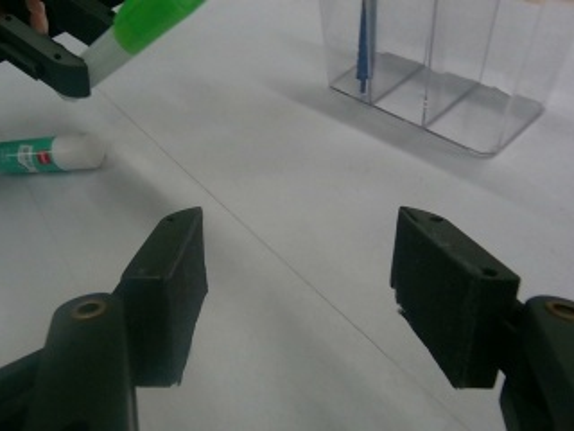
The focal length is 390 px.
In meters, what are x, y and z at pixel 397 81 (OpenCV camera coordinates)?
(0.065, -0.079, 0.233)

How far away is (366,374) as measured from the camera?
0.521 feet

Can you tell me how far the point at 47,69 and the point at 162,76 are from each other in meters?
0.192

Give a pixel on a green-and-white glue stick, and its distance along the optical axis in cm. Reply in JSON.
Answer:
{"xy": [45, 155], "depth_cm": 26.4}

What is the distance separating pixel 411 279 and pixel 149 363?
2.33 inches

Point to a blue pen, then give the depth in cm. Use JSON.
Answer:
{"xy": [365, 45], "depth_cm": 23.4}

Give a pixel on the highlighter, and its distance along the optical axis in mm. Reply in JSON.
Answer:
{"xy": [140, 27], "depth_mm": 139}

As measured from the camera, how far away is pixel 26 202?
0.267 meters

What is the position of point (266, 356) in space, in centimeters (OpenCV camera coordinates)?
(-0.9, 6.2, 17.0)

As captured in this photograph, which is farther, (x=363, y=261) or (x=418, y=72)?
(x=418, y=72)

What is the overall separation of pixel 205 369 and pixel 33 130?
0.282m

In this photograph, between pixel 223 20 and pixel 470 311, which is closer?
pixel 470 311

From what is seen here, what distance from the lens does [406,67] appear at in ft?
0.721

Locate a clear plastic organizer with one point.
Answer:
(440, 72)

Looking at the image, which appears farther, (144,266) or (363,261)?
(363,261)

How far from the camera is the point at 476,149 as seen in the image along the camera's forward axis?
22.3 cm

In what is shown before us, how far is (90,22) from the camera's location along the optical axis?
0.181 metres

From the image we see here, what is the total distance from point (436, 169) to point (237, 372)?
15.0cm

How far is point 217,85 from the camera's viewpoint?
1.046 ft

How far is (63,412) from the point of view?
4.6cm

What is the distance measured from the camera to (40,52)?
0.521ft
